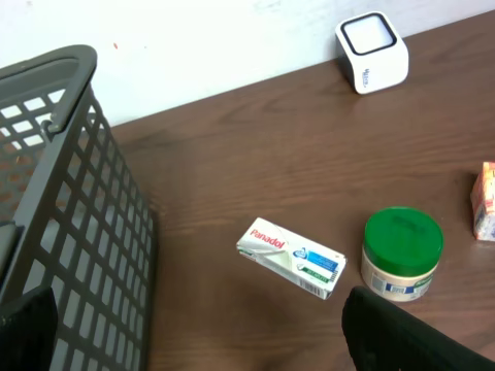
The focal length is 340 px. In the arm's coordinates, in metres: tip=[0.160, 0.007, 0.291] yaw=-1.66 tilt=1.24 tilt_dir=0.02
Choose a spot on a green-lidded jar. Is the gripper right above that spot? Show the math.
Green-lidded jar: at (402, 242)
Spot straight below the gripper: below the image
Error right in the image ≈ 0.130 m
Error up in the image ≈ 0.134 m
Image right, in the arm's axes = (cos(yaw), sin(yaw)) = (cos(-1.66), sin(-1.66)) = (-0.089, -0.996)
Image up, in the arm's axes = (-sin(yaw), cos(yaw)) = (0.996, -0.089)
Move = error right * image right + error up * image up = 0.130 * (-0.089, -0.996) + 0.134 * (0.996, -0.089) = (0.122, -0.141) m
Target = tip + move = (0.160, 0.007) + (0.122, -0.141) = (0.282, -0.134) m
Distance to move = sqrt(0.122^2 + (-0.141)^2) = 0.186 m
Lined up (within 0.02 m)? 0.186 >= 0.02, so no
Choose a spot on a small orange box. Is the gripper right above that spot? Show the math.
Small orange box: at (494, 197)
Spot straight below the gripper: below the image
Error right in the image ≈ 0.241 m
Error up in the image ≈ 0.188 m
Image right, in the arm's axes = (cos(yaw), sin(yaw)) = (cos(-1.66), sin(-1.66)) = (-0.089, -0.996)
Image up, in the arm's axes = (-sin(yaw), cos(yaw)) = (0.996, -0.089)
Move = error right * image right + error up * image up = 0.241 * (-0.089, -0.996) + 0.188 * (0.996, -0.089) = (0.166, -0.257) m
Target = tip + move = (0.160, 0.007) + (0.166, -0.257) = (0.326, -0.250) m
Distance to move = sqrt(0.166^2 + (-0.257)^2) = 0.306 m
Lined up (within 0.02 m)? 0.306 >= 0.02, so no
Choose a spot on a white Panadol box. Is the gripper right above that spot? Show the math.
White Panadol box: at (295, 257)
Spot straight below the gripper: below the image
Error right in the image ≈ 0.033 m
Error up in the image ≈ 0.168 m
Image right, in the arm's axes = (cos(yaw), sin(yaw)) = (cos(-1.66), sin(-1.66)) = (-0.089, -0.996)
Image up, in the arm's axes = (-sin(yaw), cos(yaw)) = (0.996, -0.089)
Move = error right * image right + error up * image up = 0.033 * (-0.089, -0.996) + 0.168 * (0.996, -0.089) = (0.164, -0.048) m
Target = tip + move = (0.160, 0.007) + (0.164, -0.048) = (0.324, -0.041) m
Distance to move = sqrt(0.164^2 + (-0.048)^2) = 0.171 m
Lined up (within 0.02 m)? 0.171 >= 0.02, so no
